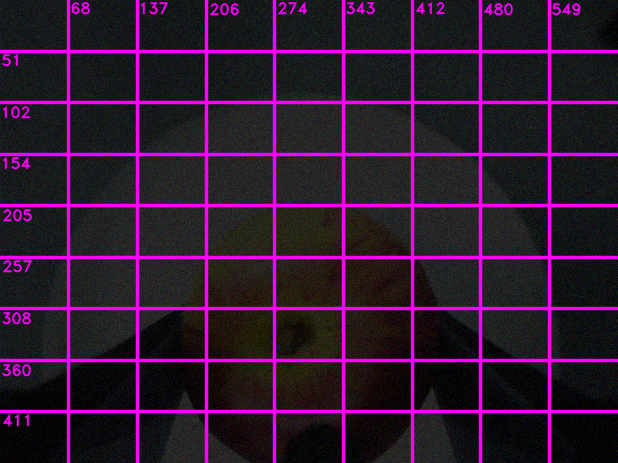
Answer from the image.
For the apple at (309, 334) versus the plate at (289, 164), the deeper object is the plate.
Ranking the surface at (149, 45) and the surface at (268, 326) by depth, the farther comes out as the surface at (149, 45).
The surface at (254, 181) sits 21 cm from the camera.
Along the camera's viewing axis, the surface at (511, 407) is 9 cm out.
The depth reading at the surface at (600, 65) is 23 cm.
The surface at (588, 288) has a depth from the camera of 20 cm.
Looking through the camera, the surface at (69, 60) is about 23 cm away.
